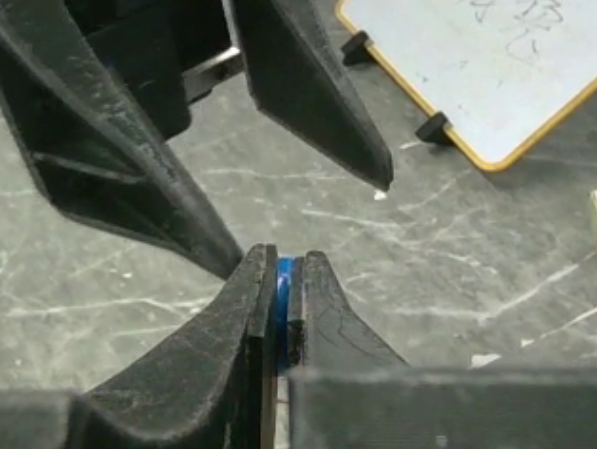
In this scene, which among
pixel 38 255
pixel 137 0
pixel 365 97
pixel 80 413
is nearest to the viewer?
pixel 80 413

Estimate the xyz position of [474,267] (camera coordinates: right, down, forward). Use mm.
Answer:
(140, 34, 593)

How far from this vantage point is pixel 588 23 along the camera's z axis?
0.626 meters

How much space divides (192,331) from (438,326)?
47.8 centimetres

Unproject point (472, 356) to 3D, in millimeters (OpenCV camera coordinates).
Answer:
(124, 94, 538)

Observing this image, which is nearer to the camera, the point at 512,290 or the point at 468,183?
the point at 512,290

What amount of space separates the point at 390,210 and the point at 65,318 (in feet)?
0.903

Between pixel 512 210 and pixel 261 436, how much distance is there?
1.946ft

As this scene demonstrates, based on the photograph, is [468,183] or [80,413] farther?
[468,183]

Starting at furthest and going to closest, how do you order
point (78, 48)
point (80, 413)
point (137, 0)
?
point (137, 0) → point (78, 48) → point (80, 413)

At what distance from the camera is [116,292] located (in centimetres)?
59.3

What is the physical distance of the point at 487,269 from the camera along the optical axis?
591mm

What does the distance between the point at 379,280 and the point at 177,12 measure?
1.219 ft

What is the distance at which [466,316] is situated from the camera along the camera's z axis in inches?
22.12

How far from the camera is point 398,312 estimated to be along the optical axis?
568 mm

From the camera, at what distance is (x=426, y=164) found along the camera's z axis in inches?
26.60

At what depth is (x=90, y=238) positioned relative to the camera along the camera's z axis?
0.632 metres

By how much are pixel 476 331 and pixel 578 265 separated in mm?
109

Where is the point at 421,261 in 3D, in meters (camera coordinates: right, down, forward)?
(0.098, 0.029, 0.600)

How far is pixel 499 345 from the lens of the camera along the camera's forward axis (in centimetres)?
54.4

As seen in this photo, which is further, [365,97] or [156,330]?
[365,97]

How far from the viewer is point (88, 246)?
0.626 metres

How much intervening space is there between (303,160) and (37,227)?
0.239m
